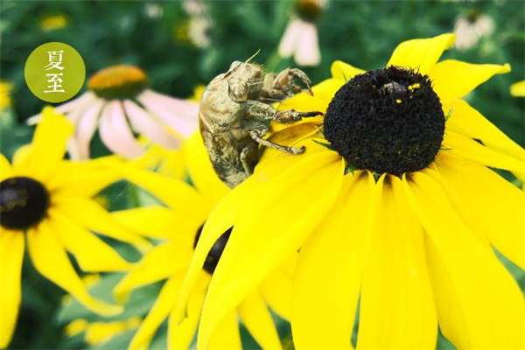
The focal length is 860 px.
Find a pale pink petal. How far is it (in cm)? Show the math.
Pixel: (68, 107)
Opposite edges: (27, 122), (95, 96)
Size in pixels = sqrt((95 - 27)^2 + (122 - 96)^2) = 73 px
True size: about 2.8 cm
Depth = focal length * true size / size in pixels = 860 * 2.8 / 73 = 33.0 cm
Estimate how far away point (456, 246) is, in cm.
17.4
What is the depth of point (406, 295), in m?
0.175
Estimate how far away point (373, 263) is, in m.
0.177
